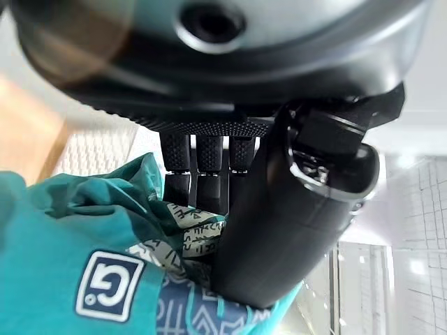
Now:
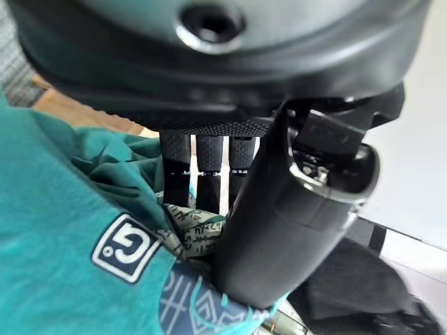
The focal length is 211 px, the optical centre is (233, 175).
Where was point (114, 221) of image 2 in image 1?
moved
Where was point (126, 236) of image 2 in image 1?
moved
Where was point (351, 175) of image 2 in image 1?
on the gripper
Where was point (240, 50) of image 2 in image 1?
moved
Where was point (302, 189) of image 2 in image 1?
on the gripper
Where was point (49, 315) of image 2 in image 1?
out of view
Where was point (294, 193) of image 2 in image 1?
on the gripper
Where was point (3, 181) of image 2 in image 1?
out of view
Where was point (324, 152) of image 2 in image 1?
on the gripper
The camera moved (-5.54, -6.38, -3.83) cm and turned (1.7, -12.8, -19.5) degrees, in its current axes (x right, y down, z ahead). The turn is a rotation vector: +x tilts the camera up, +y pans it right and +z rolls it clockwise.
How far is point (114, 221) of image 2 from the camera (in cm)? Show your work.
Same point in image 1: it moved, so can't triangulate
Depth by eye ~ 8.9 cm
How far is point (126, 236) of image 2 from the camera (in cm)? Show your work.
Same point in image 1: it moved, so can't triangulate
Depth by eye ~ 8.7 cm
